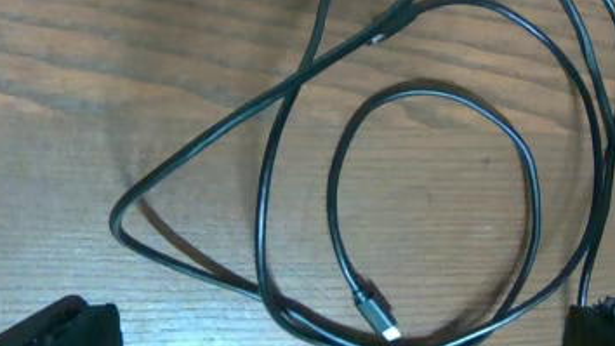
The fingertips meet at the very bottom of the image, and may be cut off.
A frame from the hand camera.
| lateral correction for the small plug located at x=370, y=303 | Right 1.3 centimeters |
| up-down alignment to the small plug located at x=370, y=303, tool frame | Down 12.6 centimeters |
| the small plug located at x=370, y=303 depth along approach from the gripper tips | 14.2 centimeters |
